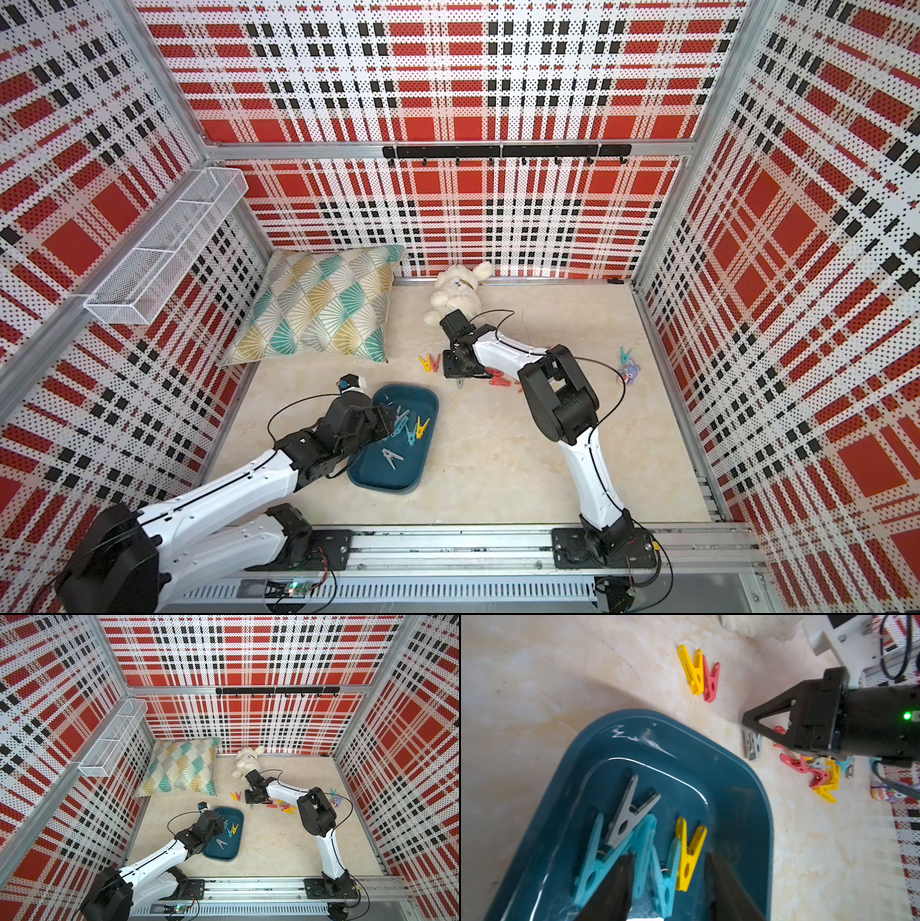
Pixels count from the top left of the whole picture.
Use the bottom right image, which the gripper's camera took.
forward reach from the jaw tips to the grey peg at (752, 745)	7 inches.
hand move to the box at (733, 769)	Right: 2 inches; up: 0 inches; forward: 3 inches.
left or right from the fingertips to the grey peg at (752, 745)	Right.
